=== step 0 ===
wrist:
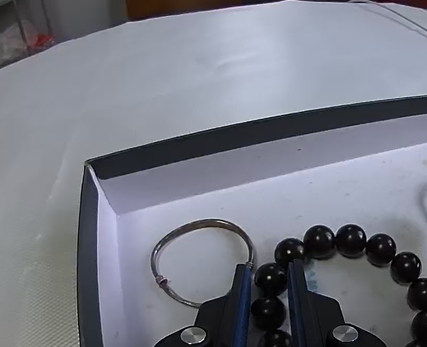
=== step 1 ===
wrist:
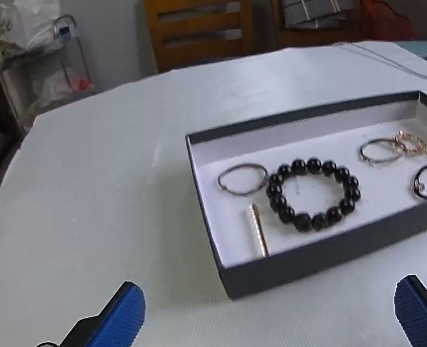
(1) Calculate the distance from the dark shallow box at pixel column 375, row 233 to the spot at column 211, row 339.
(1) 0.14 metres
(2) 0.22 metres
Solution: (1) 0.14 metres
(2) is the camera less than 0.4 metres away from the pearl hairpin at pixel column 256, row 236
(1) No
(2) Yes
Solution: (2) Yes
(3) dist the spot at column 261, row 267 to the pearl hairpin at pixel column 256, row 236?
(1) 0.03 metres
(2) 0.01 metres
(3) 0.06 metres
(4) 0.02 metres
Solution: (3) 0.06 metres
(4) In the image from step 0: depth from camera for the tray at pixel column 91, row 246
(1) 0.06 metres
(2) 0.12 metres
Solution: (2) 0.12 metres
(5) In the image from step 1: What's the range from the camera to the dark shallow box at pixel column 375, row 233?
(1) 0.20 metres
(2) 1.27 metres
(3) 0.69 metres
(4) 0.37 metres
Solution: (1) 0.20 metres
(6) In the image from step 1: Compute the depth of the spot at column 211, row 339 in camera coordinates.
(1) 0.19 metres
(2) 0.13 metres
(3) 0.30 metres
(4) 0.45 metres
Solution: (1) 0.19 metres
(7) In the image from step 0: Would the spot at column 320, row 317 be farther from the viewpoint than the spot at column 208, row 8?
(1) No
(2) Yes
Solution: (1) No
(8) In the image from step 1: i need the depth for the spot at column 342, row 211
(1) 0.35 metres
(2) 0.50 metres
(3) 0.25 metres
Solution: (3) 0.25 metres
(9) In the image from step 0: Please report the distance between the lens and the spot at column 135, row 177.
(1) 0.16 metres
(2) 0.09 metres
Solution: (1) 0.16 metres
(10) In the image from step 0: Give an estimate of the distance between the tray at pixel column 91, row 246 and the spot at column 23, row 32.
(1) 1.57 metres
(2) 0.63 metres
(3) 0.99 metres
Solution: (3) 0.99 metres
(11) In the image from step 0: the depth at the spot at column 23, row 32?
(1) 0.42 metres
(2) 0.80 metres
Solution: (2) 0.80 metres
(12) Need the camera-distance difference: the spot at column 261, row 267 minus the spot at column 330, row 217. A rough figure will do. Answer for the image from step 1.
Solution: -0.05 metres.
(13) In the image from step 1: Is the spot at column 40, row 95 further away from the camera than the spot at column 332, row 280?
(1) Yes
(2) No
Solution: (1) Yes
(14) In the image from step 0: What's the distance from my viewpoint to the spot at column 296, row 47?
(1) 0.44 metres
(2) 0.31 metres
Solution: (2) 0.31 metres
